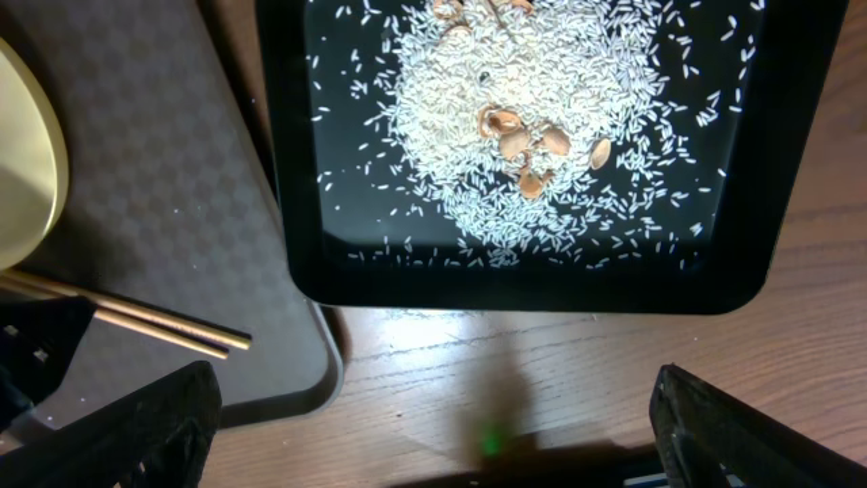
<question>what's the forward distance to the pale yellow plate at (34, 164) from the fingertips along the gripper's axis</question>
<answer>0.204 meters.</answer>
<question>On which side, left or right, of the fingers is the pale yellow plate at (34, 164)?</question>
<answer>Left.</answer>
